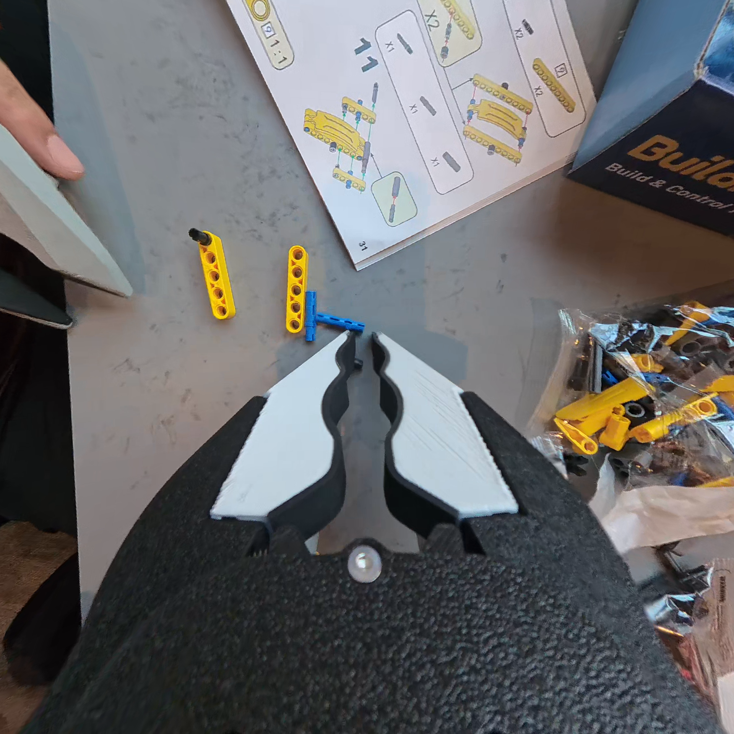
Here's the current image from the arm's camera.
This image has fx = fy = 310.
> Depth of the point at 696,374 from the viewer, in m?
0.137 metres.
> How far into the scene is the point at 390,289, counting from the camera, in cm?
15.1 centimetres.
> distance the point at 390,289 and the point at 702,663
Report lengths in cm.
26.0 centimetres.
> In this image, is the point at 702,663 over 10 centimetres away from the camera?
Yes.
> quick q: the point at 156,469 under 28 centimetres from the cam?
Yes.
